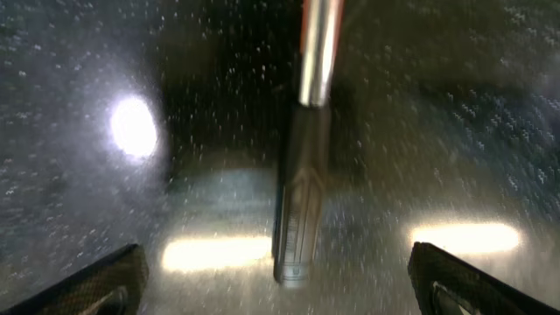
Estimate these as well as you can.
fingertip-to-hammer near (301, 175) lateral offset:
0.8 cm right
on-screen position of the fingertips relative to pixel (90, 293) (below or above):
above
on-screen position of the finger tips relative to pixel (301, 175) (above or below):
below
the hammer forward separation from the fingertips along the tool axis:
2.0 cm
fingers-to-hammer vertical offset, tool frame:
1.8 cm up
